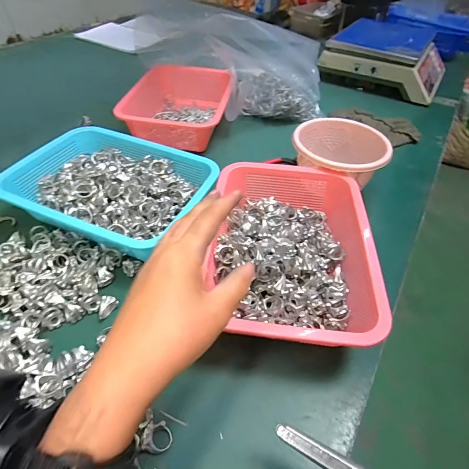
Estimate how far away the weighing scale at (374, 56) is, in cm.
87.3
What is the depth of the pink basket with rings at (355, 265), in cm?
38.7
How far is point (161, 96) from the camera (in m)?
0.618
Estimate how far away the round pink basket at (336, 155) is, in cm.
50.6
